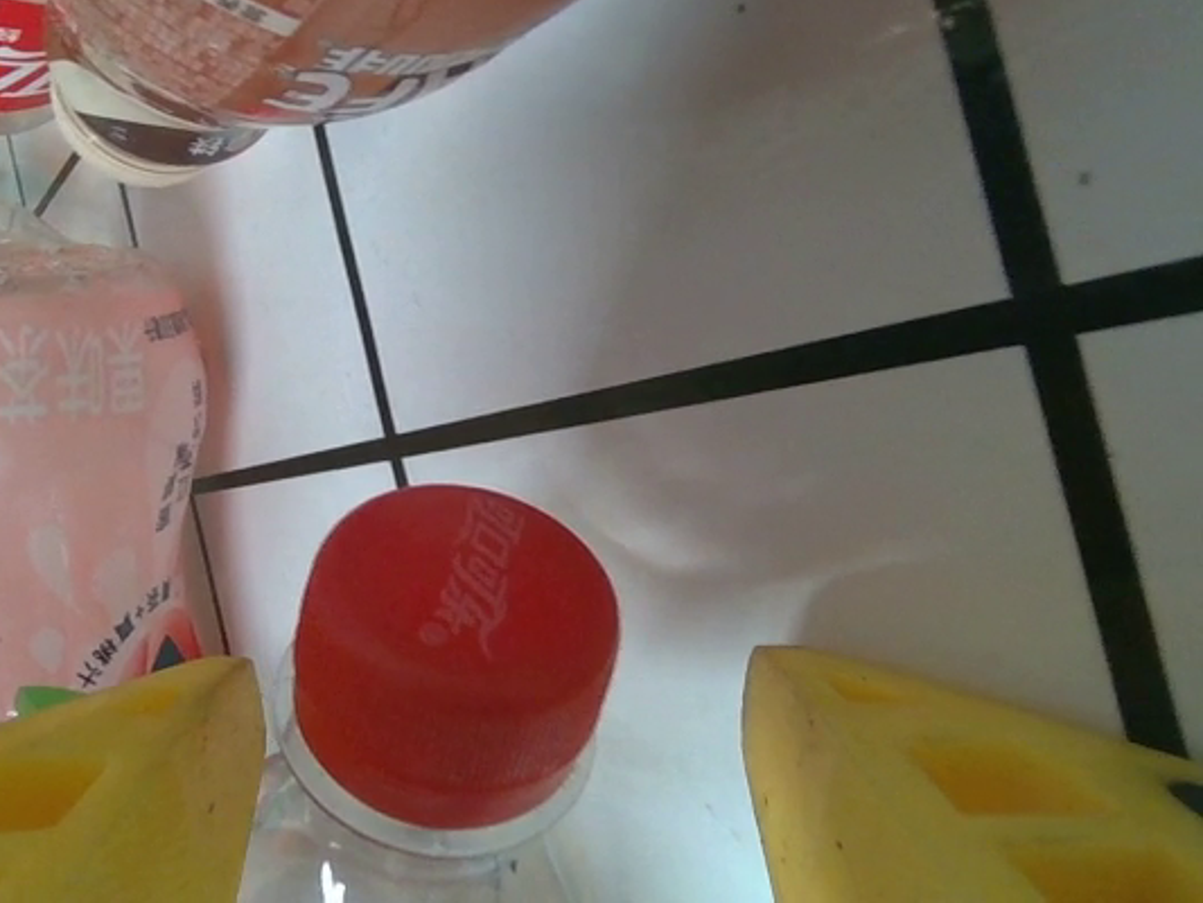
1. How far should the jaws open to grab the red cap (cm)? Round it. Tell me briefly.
Approximately 3 cm.
